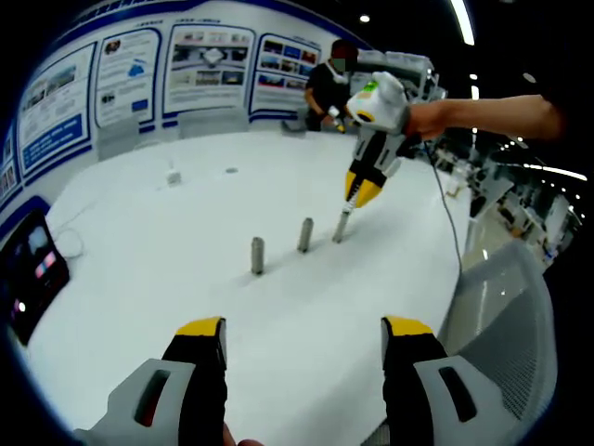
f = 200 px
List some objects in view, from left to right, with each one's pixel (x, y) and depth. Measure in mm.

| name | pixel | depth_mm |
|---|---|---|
| gray mesh chair | [193, 124] | 824 |
| wall poster | [284, 66] | 1836 |

